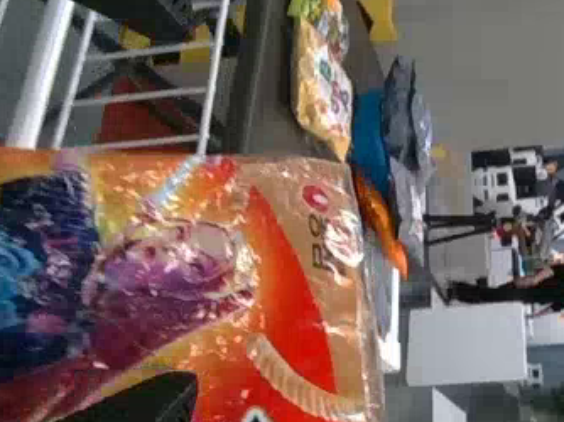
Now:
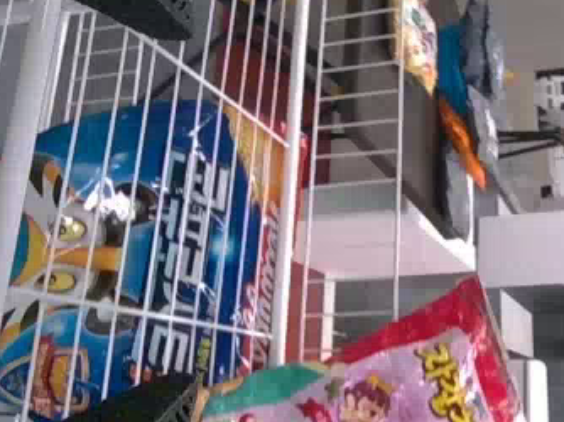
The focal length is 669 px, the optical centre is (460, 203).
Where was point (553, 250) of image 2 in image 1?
[488, 345]
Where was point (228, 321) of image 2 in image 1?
out of view
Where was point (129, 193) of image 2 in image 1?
out of view
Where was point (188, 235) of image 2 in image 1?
out of view
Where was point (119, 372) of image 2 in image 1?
out of view
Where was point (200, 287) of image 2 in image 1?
out of view
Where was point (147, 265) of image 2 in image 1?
out of view
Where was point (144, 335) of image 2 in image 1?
out of view
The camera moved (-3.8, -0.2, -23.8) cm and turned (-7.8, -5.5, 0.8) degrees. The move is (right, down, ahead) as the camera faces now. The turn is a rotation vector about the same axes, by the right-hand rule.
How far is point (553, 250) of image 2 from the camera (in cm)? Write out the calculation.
In image 1: (488, 345)
Lens distortion: small
With the camera's turn undone = (488, 345) rotated by (7.8, 5.5, -0.8) degrees = (553, 252)
Shift in y = 252 - 250 = 2 px, too small to triangulate
Depth ~ 497.4 cm
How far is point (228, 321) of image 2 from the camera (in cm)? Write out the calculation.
In image 1: out of view, so can't triangulate
Depth ~ 49.9 cm
